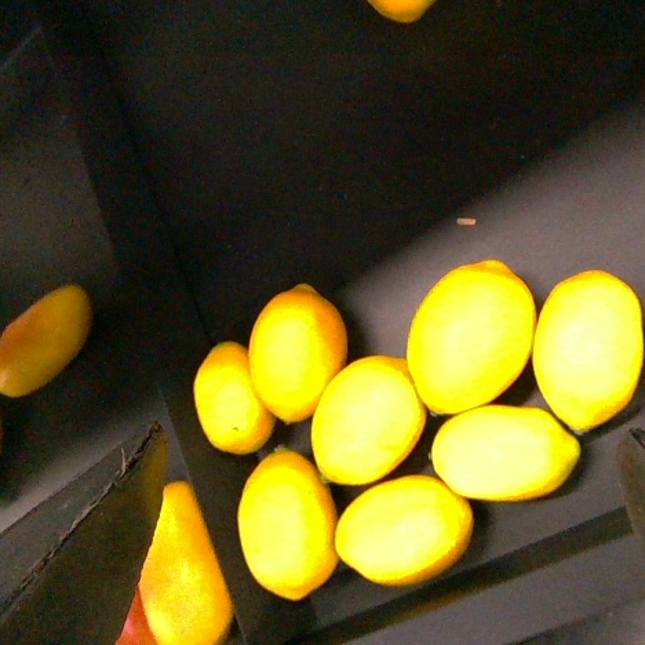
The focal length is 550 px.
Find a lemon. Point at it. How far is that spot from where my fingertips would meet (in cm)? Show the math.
Where the fingertips would meet: at (389, 444), depth: about 10.0 cm
Lemon: at (470, 341), depth: about 27.2 cm
Forward = object depth - fingertip depth = 27.2 - 10.0 = 17.2 cm
Right of the fingertips: about 5.4 cm
Down from the fingertips: about -1.3 cm
Total distance = sqrt(forward^2 + right^2 + down^2) = sqrt(17.2^2 + 5.4^2 + (-1.3)^2) = 18.1 cm
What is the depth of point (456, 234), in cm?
35.1
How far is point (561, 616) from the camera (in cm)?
22.5
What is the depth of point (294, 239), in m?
0.42
